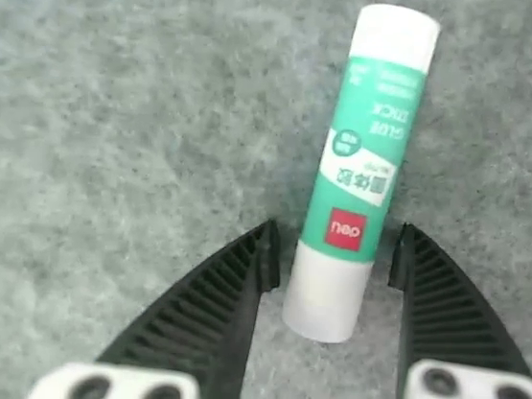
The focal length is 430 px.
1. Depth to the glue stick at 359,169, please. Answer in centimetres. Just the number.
10.6
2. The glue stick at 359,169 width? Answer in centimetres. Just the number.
2.0
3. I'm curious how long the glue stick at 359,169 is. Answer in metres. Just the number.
0.087
